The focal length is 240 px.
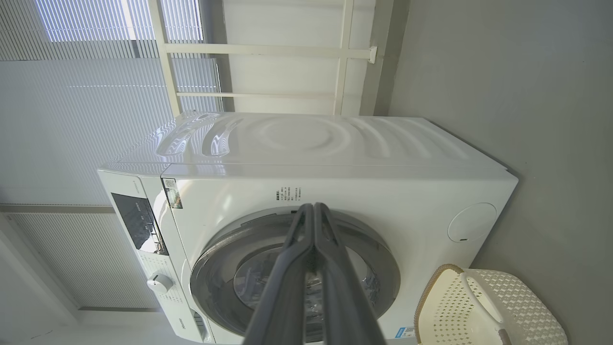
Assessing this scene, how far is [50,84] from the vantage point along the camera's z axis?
109.1 cm

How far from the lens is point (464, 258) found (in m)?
0.482

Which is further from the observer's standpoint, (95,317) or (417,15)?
(95,317)

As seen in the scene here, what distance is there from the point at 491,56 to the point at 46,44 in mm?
1724

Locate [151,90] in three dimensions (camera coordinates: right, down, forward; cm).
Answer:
(-75.1, -39.4, 112.2)

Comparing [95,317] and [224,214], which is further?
[95,317]

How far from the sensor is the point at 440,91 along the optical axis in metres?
0.693

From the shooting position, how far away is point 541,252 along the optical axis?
0.387 meters

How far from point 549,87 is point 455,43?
1.035ft

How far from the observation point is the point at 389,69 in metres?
0.915

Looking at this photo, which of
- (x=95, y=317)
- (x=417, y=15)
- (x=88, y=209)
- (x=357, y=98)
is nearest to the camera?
(x=417, y=15)

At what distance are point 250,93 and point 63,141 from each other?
1083 millimetres

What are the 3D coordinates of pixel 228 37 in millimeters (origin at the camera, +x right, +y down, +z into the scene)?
(-327, -570, 983)

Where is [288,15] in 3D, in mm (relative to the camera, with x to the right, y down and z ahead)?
(-73, -647, 955)

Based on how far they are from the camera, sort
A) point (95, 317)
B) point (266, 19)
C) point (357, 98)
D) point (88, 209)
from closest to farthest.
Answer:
point (266, 19) < point (357, 98) < point (88, 209) < point (95, 317)

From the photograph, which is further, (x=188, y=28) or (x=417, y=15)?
(x=188, y=28)

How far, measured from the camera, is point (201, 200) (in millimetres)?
391

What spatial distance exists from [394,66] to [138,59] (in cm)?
113.4

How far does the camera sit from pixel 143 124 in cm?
119.3

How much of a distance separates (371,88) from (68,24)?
138.2cm

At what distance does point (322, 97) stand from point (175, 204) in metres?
0.859

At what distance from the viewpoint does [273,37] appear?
0.991m

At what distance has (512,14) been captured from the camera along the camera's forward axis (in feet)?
1.481
